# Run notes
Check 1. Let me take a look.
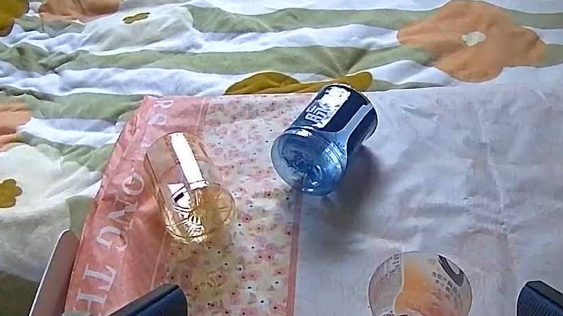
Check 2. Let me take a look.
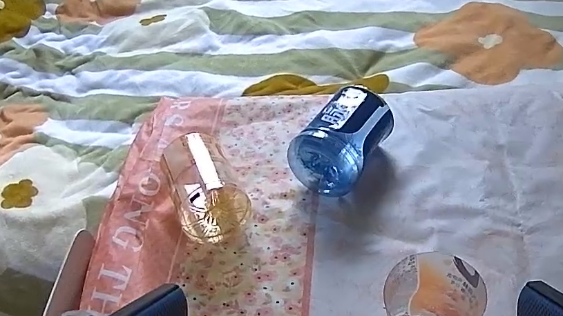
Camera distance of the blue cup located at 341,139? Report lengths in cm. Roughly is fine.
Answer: 41
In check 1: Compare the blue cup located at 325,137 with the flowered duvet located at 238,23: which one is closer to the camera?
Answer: blue cup
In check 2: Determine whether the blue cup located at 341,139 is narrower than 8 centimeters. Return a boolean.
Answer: true
